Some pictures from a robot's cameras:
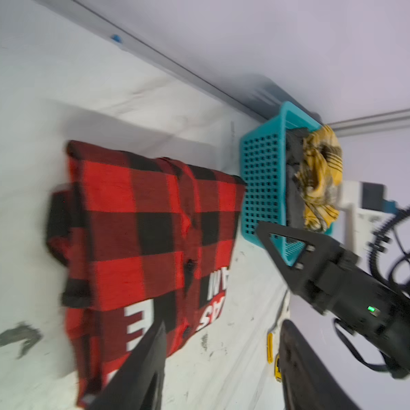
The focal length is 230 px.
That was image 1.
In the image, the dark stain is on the left.
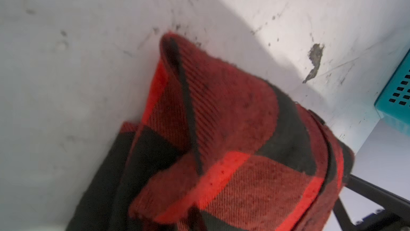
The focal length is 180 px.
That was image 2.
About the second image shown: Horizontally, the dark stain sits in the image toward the right.
